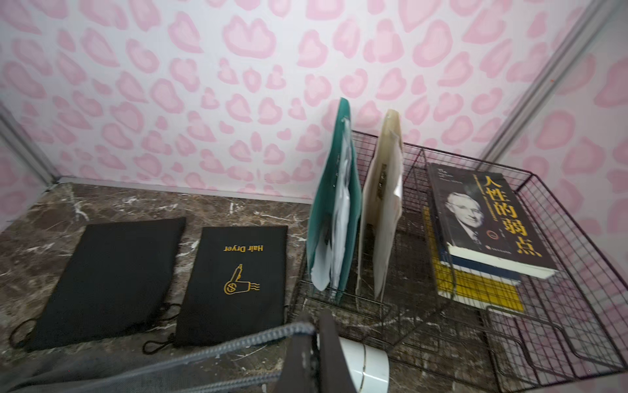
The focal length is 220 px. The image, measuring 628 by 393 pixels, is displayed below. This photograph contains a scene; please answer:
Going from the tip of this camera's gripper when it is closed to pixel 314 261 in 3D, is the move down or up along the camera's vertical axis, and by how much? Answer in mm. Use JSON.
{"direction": "down", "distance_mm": 59}

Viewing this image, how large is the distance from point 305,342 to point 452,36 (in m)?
0.547

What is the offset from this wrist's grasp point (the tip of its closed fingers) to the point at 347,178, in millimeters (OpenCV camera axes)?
(44, -73, 183)

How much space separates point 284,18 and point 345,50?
12.7 cm

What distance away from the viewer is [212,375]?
0.372 m

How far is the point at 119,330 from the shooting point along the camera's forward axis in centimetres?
38.5

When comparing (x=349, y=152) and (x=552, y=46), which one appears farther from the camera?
(x=552, y=46)

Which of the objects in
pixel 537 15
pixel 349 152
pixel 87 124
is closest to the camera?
pixel 349 152

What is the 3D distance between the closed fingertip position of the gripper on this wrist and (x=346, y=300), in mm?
418

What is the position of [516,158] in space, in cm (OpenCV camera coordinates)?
(48.8, -8.7, 52.2)

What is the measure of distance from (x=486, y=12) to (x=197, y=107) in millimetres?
604

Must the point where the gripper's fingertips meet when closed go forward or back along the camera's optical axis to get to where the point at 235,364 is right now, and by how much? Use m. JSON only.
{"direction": "forward", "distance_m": 0.289}

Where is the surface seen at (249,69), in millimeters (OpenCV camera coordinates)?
(-131, -250, 461)

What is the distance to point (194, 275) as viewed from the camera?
0.468 metres

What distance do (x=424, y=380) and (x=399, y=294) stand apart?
0.144m

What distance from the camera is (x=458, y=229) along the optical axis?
341 mm

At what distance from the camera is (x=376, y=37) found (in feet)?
1.383

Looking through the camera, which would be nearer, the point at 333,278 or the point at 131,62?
the point at 333,278

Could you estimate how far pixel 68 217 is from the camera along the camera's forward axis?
0.540m

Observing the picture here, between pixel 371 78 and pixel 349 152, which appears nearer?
pixel 349 152

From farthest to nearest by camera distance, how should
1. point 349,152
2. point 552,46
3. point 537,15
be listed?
1. point 552,46
2. point 537,15
3. point 349,152

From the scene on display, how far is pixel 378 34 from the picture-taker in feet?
1.372

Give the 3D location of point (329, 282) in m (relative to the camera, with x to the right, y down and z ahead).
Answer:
(0.033, 0.148, 0.410)

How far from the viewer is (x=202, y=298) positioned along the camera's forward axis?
44.3cm

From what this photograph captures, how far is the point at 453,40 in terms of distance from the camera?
421 mm

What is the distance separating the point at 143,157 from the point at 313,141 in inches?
18.49

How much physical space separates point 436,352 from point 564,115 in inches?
19.90
